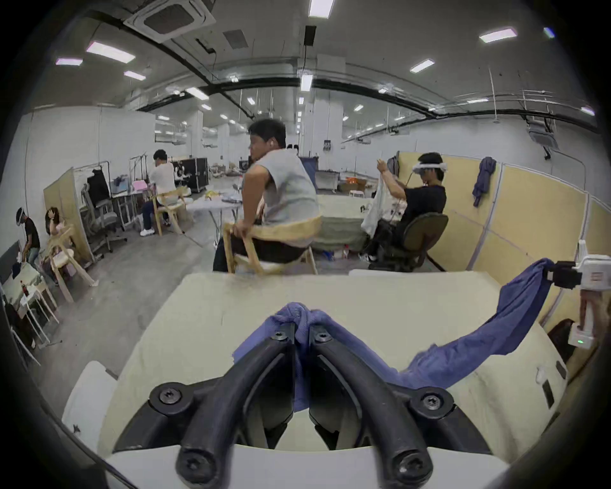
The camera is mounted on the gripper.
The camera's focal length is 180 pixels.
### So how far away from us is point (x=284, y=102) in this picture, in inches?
218.9 inches

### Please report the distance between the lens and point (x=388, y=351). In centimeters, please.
48.1 centimeters

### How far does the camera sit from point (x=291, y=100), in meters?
5.489 meters

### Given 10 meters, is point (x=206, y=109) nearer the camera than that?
yep

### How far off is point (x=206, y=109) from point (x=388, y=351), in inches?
346.0 inches

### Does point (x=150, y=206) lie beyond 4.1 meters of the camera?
nope

